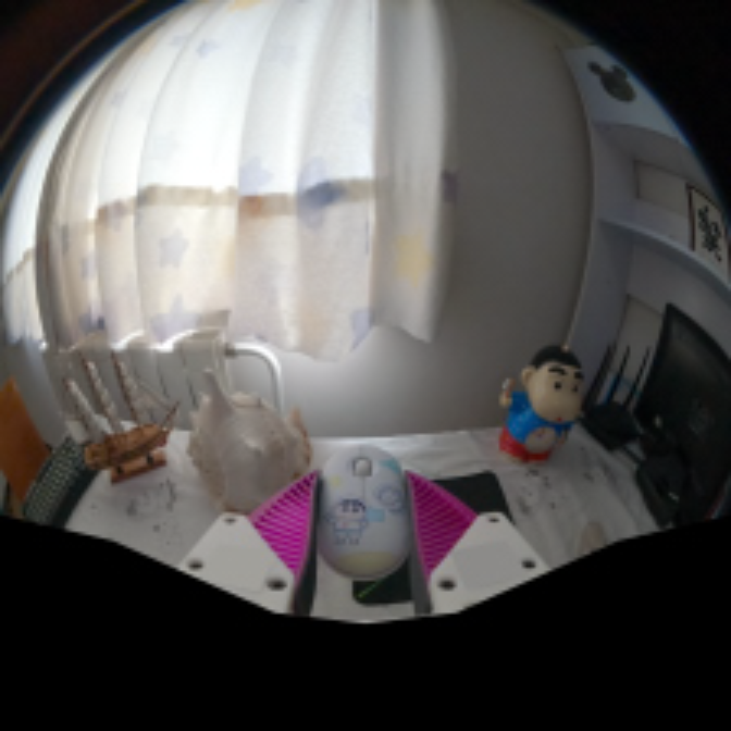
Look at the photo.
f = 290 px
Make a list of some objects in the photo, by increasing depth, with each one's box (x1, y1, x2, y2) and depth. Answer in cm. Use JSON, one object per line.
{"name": "large conch shell", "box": [189, 369, 310, 512], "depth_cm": 30.8}
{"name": "black mouse pad", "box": [352, 470, 512, 607], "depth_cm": 40.7}
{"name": "cartoon boy figurine", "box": [499, 346, 584, 463], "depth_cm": 42.1}
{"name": "white radiator", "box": [42, 330, 284, 428], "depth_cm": 57.2}

